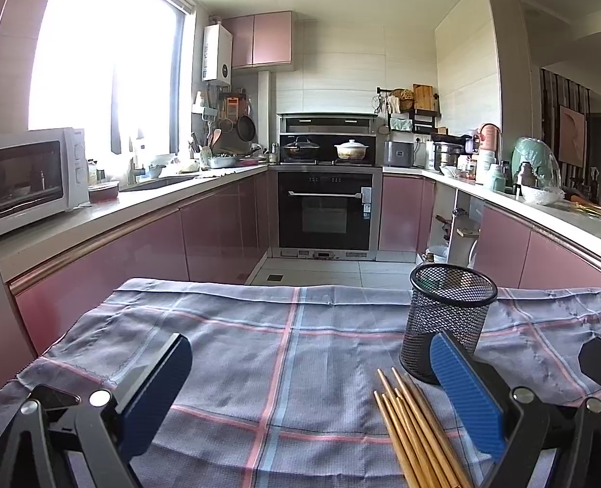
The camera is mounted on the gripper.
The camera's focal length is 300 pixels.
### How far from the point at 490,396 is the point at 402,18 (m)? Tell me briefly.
Roughly 3.19 metres in a straight line.

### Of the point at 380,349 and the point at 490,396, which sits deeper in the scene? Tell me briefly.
The point at 380,349.

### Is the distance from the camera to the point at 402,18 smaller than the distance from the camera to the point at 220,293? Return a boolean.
false

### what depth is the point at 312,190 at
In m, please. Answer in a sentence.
I'd say 2.40 metres.

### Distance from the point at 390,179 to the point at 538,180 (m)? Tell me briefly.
Straight line: 1.21 metres.

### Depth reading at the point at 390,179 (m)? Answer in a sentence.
The depth is 2.26 metres.

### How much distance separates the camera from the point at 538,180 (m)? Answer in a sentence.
The point at 538,180 sits about 1.21 metres away.

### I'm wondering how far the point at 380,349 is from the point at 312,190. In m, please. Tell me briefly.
About 2.16 metres apart.

